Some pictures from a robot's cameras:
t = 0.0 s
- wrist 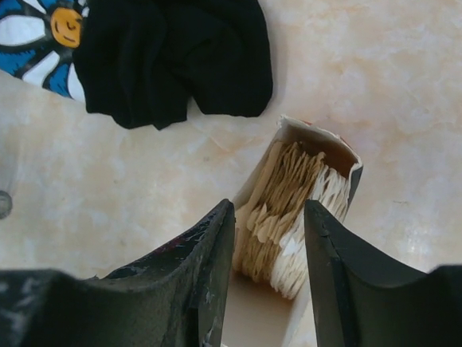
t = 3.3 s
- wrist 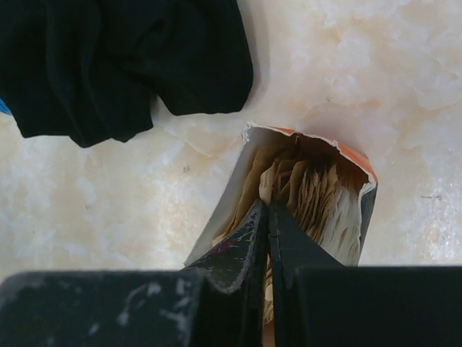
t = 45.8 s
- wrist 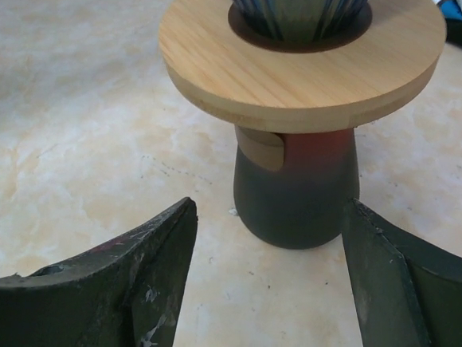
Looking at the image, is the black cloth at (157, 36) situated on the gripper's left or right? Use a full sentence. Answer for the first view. Relative to the gripper, the black cloth at (157, 36) is on the left.
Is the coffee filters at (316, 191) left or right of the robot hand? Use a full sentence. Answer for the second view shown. Relative to my fingers, the coffee filters at (316, 191) is on my right.
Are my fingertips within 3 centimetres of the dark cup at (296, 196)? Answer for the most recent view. No
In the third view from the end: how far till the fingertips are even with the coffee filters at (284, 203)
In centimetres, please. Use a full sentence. Measured along the approach axis, the fingertips are short of the coffee filters at (284, 203) by 3.2 centimetres.
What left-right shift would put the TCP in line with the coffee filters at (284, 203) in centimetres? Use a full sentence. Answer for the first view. Laterally, the coffee filters at (284, 203) lies away from the gripper tips by 0.7 centimetres right.
